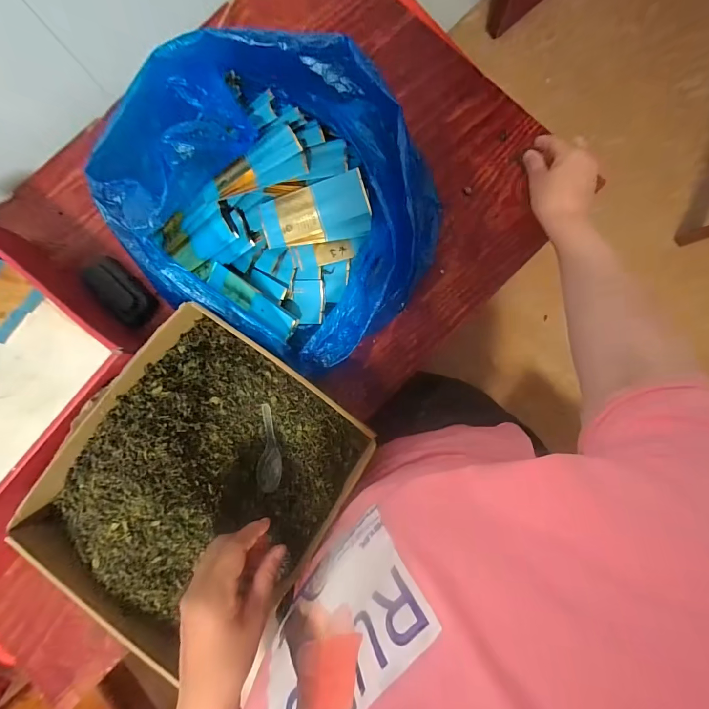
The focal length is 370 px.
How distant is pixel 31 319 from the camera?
0.51 m

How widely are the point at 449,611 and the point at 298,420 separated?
27.3 centimetres

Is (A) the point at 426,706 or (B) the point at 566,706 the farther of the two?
(A) the point at 426,706

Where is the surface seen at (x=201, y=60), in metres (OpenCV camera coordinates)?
(-0.168, -0.324, 0.402)

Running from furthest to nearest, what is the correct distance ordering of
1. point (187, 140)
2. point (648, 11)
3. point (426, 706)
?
1. point (648, 11)
2. point (187, 140)
3. point (426, 706)

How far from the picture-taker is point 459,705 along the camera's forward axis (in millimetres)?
164

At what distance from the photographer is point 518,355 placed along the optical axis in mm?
1020

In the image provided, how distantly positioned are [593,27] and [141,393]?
1550 mm

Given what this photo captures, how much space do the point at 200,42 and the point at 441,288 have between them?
38.7 centimetres

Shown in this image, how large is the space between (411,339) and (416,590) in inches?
12.54

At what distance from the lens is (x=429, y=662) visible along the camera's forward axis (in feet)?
0.61

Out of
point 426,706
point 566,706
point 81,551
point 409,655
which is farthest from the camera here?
point 81,551

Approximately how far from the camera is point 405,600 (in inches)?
8.55

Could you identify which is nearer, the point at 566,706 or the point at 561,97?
the point at 566,706

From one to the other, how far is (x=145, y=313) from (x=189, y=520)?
26.5 centimetres

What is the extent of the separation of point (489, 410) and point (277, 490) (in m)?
0.32

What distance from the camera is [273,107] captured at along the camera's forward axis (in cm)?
44.1

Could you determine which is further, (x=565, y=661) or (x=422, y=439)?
(x=422, y=439)

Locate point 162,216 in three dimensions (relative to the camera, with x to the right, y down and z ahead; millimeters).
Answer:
(-188, -135, 357)

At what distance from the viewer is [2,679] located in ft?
2.18

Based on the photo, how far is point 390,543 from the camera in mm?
250

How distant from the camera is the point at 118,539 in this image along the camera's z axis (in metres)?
0.37

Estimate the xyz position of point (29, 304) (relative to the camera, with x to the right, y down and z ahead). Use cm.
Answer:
(-44.2, -6.8, 49.7)
